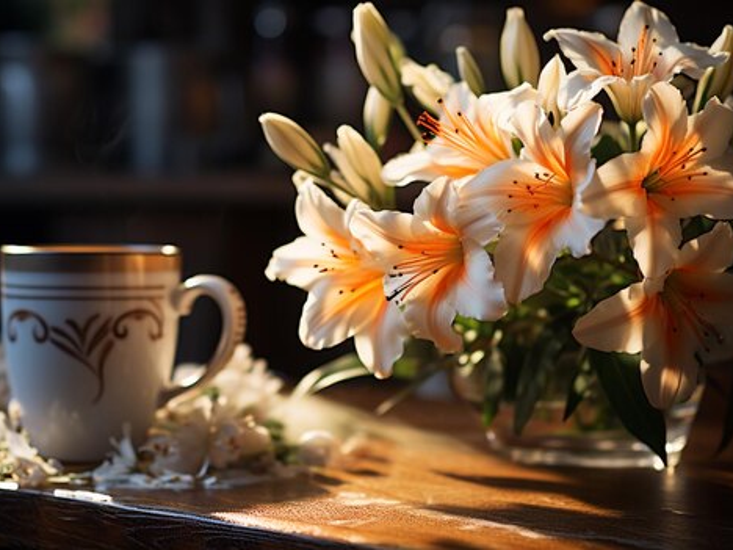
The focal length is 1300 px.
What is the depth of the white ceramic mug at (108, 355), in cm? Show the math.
Opposite edges: (1, 335), (244, 335)
Real size ~ 16.6 cm
Apparent size = 244 - 1 = 243 px
Depth = focal length * real size / apparent size = 1300 * 16.6 / 243 = 88.8 cm
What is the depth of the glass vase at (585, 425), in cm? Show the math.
Opposite edges: (450, 384), (701, 400)
Real size ~ 17.8 cm
Apparent size = sqrt((701 - 450)**2 + (400 - 384)**2) = 252 px
Depth = focal length * real size / apparent size = 1300 * 17.8 / 252 = 91.8 cm
